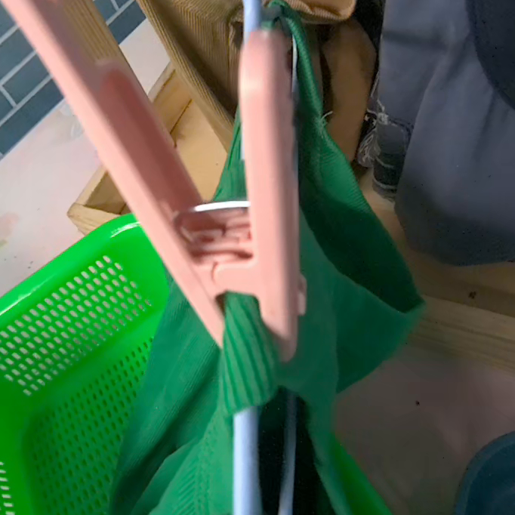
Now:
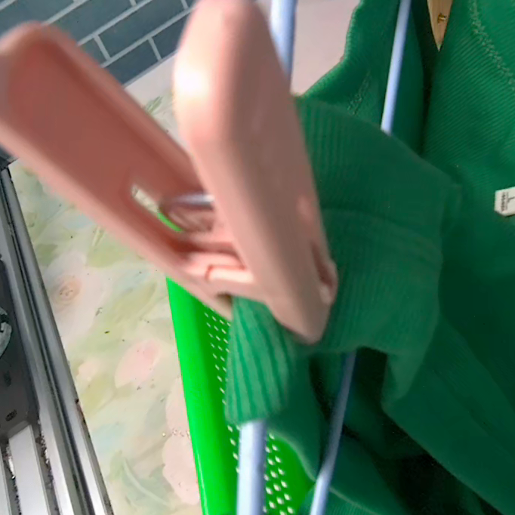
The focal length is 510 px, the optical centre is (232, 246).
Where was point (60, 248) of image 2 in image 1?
out of view
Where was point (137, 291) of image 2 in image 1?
out of view
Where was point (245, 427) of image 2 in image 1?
moved
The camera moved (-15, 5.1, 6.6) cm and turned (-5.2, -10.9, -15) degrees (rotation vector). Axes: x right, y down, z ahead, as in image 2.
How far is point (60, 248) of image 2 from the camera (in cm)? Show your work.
In image 1: out of view, so can't triangulate
Depth by eye ≈ 54.2 cm
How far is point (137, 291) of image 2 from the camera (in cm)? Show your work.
In image 1: out of view, so can't triangulate
Depth by eye ≈ 47.6 cm
